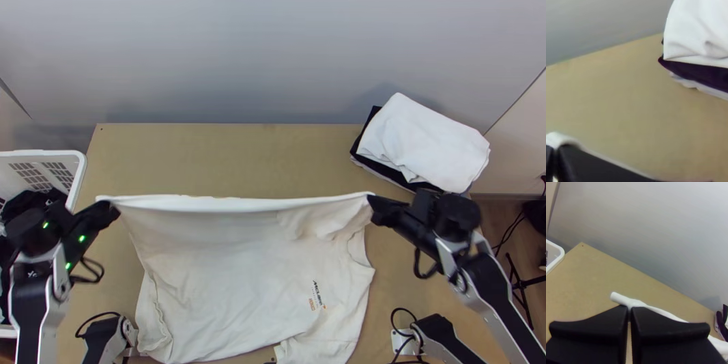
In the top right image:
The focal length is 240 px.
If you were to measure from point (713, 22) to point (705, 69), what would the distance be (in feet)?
0.214

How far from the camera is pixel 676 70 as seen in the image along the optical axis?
0.355 meters

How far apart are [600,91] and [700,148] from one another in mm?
229

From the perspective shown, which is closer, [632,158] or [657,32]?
[632,158]

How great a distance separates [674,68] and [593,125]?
0.172 m

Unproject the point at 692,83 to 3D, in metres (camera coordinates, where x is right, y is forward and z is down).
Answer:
(0.090, 0.376, -0.012)

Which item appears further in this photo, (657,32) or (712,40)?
(657,32)

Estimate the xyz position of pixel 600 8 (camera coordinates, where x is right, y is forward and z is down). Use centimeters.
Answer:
(-8.9, 60.3, -22.1)

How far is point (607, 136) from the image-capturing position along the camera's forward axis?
1.254 feet

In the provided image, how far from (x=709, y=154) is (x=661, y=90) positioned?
0.147 meters

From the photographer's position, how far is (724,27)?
27.9 cm

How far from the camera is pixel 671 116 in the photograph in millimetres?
372

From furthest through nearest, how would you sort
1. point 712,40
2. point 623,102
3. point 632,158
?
1. point 623,102
2. point 632,158
3. point 712,40

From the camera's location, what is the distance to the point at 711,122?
1.119 ft

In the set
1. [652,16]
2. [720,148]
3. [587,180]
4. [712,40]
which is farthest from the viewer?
[652,16]

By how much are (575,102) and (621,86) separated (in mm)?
100

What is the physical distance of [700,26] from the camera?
0.963ft

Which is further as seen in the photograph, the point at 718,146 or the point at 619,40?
the point at 619,40

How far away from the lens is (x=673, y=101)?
1.275ft

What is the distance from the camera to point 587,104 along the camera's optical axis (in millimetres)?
447

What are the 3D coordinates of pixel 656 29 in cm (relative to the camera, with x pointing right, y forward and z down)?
(6.0, 65.2, -16.8)

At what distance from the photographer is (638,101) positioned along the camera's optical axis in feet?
1.351

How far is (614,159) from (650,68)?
191 mm
